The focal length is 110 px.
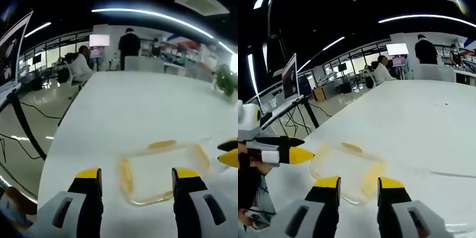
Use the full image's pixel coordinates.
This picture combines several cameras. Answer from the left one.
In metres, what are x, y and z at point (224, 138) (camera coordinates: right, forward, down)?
(0.332, 0.205, 0.066)

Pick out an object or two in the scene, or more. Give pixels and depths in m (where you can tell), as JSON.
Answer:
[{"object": "clear plastic food container", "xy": [161, 171]}, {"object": "long white counter", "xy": [139, 110], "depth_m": 0.362}, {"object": "potted plant", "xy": [233, 83]}]

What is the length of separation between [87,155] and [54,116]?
1962 millimetres

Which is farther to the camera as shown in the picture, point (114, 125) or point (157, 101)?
point (157, 101)

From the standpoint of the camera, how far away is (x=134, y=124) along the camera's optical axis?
300 millimetres

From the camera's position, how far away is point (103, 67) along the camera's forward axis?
326.2 centimetres

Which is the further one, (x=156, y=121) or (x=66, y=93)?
(x=66, y=93)

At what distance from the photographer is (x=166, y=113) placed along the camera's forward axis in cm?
33.8

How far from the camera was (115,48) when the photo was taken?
321.9 cm

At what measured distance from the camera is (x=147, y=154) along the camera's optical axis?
213mm

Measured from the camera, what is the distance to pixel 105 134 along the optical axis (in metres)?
0.271

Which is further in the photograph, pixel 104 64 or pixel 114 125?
pixel 104 64

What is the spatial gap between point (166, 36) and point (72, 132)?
4675 millimetres

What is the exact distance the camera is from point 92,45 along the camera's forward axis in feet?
6.621

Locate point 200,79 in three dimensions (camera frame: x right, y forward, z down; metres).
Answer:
(1.217, 1.174, -0.622)

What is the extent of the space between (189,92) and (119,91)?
443mm

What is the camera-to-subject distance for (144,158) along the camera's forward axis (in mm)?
203

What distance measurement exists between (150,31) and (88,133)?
447.6 cm
